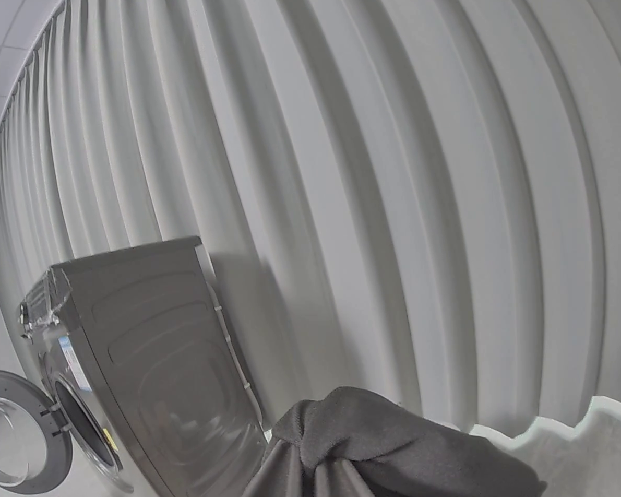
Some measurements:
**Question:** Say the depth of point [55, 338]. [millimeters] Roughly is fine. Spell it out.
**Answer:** three hundred eighty-three millimetres

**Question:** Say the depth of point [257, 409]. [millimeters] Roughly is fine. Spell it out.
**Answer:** seven hundred thirty-one millimetres

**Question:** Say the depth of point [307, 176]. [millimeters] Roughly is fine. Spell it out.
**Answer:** seven hundred eighty-nine millimetres

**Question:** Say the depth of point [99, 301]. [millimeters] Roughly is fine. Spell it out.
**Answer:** four hundred twenty-seven millimetres

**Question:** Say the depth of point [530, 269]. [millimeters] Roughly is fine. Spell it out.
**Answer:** five hundred sixty-eight millimetres

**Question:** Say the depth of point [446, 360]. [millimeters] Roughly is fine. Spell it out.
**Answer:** six hundred thirty-one millimetres

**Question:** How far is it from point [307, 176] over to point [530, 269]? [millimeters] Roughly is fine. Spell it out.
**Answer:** six hundred forty-seven millimetres

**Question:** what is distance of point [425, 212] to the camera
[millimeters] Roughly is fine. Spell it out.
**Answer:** six hundred twenty-two millimetres

